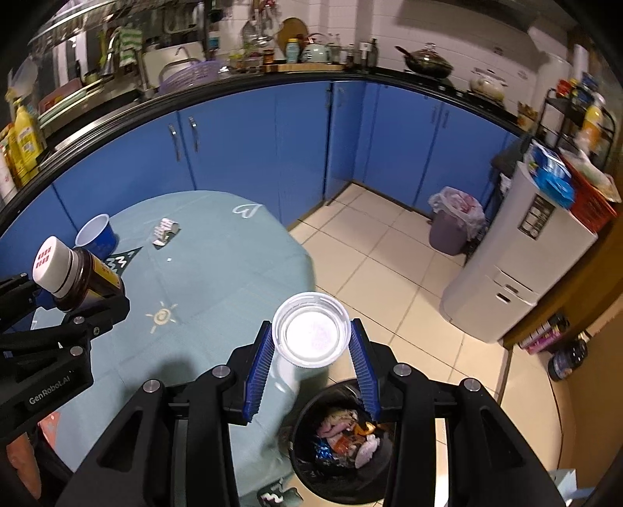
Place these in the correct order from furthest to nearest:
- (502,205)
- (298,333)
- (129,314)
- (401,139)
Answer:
1. (401,139)
2. (502,205)
3. (129,314)
4. (298,333)

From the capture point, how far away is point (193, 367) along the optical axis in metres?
0.219

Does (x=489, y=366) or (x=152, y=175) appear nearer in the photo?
(x=152, y=175)

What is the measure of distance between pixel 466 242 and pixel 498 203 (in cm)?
32.9

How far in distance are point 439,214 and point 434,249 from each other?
0.209 metres

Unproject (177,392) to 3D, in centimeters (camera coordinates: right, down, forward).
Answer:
(-4.6, 4.4, 6.5)

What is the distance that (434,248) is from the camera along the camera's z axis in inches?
48.96

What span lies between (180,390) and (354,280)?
1033 mm

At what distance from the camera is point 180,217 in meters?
0.393

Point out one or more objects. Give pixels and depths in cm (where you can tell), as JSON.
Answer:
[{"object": "white appliance", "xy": [518, 265]}, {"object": "clear plastic cup", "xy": [310, 329]}, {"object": "purple bagged bin", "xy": [454, 224], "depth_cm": 105.7}, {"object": "black trash bin", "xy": [342, 440], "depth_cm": 45.1}]

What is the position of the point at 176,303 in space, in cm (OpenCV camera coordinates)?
(-17.3, 5.0, 27.1)

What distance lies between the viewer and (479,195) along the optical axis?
107.3 centimetres

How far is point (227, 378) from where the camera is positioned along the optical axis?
0.231 ft

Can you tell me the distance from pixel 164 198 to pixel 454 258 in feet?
4.495

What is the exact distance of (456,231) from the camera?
3.537ft

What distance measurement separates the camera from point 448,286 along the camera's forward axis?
39.69 inches

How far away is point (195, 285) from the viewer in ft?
0.957

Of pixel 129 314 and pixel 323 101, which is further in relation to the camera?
pixel 323 101
